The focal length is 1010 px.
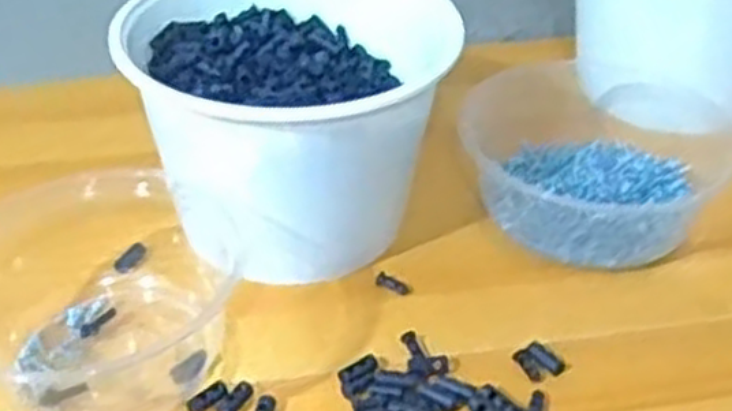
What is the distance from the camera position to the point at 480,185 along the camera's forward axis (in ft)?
1.733

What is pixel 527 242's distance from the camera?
1.661 ft

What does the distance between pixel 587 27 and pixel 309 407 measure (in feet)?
1.013

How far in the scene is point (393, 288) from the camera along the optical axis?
48.7 centimetres

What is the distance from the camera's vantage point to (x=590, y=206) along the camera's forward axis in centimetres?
51.6

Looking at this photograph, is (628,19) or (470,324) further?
(628,19)

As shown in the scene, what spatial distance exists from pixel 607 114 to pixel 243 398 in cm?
30.1

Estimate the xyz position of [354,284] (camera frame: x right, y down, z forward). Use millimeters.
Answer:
(-6, 39, 491)

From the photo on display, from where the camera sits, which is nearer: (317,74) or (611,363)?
(611,363)

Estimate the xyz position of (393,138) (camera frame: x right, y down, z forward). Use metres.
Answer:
(0.013, -0.031, 0.467)

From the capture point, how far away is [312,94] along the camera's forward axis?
49.5cm

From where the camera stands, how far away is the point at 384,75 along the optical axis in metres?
0.530

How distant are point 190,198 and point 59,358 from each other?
3.68 inches

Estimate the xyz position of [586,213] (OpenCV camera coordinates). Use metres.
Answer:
(0.112, 0.004, 0.514)

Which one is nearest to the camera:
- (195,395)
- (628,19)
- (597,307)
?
(195,395)

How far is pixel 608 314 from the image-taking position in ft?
1.557

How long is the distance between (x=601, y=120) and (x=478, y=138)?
0.289 ft

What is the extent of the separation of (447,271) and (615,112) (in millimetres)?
179

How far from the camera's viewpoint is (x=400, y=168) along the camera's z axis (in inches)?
18.96

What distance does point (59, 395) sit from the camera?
1.389 ft

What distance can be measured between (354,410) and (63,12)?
15.48 inches

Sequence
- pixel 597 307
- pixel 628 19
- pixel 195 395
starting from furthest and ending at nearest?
1. pixel 628 19
2. pixel 597 307
3. pixel 195 395

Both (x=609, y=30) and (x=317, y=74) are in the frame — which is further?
(x=609, y=30)
